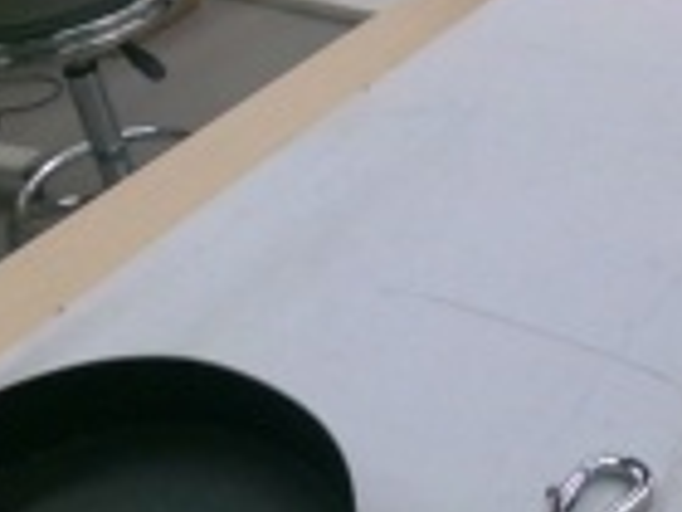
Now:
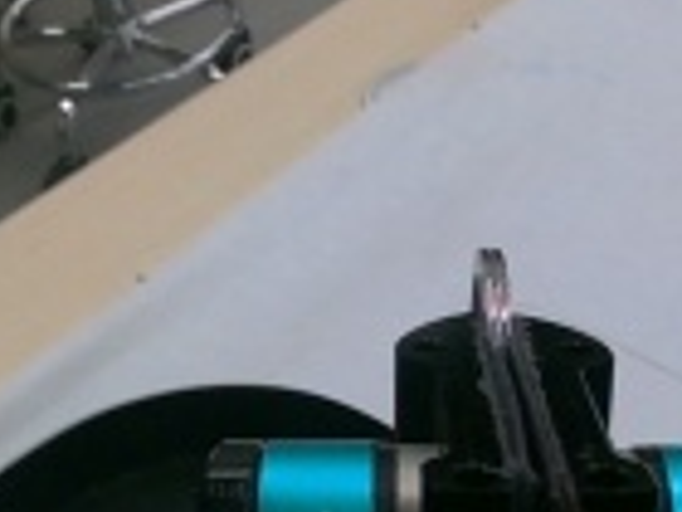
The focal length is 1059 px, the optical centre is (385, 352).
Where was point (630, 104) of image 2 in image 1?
[499, 128]
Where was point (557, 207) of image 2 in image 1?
[428, 212]
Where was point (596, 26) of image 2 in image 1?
[472, 74]
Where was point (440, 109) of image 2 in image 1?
[330, 153]
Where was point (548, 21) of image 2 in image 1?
[429, 75]
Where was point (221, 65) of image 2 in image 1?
hidden
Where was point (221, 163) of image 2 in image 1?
[144, 222]
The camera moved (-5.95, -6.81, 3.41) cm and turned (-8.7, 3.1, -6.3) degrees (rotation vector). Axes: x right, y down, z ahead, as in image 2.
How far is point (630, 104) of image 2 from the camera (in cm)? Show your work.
In image 1: (499, 128)
Lens distortion: small
Corrected for the turn = (499, 128) rotated by (8.7, -3.1, 6.3) degrees = (479, -33)
Disparity in x = 479 - 630 = -151 px
Pixels from centre = 479 - 385 = 94 px
Depth = (focal length × move right - pixels from centre × move ahead) / disparity = (1059 × (-5.95) - 94 × 3.41) / (-151) = (-6301.05 - 320.54) / (-151) = -6621.59 / (-151) = 43.9 cm
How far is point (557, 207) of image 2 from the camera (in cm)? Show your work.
In image 1: (428, 212)
Lens distortion: small
Corrected for the turn = (428, 212) rotated by (8.7, -3.1, 6.3) degrees = (396, 47)
Disparity in x = 396 - 557 = -161 px
Pixels from centre = 396 - 385 = 11 px
Depth = (focal length × move right - pixels from centre × move ahead) / disparity = (1059 × (-5.95) - 11 × 3.41) / (-161) = (-6301.05 - 37.51) / (-161) = -6338.56 / (-161) = 39.4 cm
